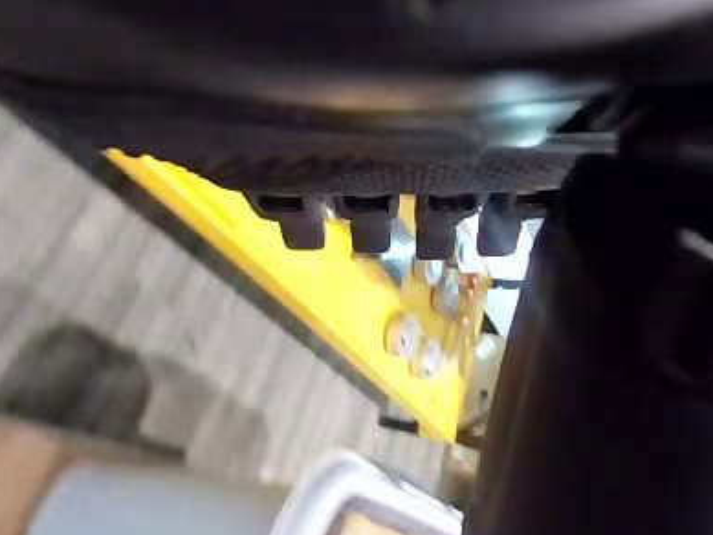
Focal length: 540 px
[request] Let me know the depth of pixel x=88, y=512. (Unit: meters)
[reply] around 0.515 meters
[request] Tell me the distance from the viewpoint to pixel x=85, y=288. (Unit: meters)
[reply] around 0.910 meters
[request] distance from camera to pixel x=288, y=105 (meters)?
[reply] around 0.055 meters
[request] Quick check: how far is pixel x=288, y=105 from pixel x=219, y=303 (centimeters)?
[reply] around 115.0 centimeters
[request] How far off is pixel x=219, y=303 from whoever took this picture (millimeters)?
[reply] around 1167 millimeters
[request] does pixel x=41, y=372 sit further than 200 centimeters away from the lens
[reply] no
